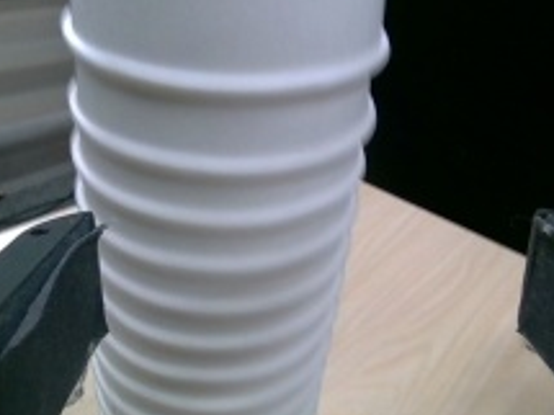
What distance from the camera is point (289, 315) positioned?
0.17 m

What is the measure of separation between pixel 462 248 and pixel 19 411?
1.842 feet

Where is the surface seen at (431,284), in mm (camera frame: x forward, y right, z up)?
(527, 144, -72)

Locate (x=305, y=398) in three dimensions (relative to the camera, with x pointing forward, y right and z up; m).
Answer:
(0.197, 0.010, -0.067)

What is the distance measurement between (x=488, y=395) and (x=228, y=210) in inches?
13.98

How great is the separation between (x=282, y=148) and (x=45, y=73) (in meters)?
1.80

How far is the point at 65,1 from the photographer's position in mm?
1685

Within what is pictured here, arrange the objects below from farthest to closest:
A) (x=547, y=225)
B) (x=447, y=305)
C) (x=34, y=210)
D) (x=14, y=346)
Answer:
(x=34, y=210), (x=447, y=305), (x=547, y=225), (x=14, y=346)

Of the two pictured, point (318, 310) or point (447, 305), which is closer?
point (318, 310)

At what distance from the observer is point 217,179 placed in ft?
0.44

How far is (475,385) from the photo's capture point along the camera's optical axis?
0.43m

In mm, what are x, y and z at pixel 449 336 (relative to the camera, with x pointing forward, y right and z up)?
(468, 143, -107)

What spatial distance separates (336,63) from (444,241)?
49.5 cm

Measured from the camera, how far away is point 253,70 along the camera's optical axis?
124 millimetres

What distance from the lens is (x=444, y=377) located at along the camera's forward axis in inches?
16.88

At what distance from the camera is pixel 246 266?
0.15 metres

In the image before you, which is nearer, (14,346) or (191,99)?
(14,346)

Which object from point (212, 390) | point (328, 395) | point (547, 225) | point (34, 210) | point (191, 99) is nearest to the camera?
point (547, 225)

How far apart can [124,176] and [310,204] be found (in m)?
0.05

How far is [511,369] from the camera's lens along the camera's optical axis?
0.44 metres

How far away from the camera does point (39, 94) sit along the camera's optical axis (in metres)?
1.74

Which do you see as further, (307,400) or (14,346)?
(307,400)

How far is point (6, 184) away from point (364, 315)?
1.61 metres
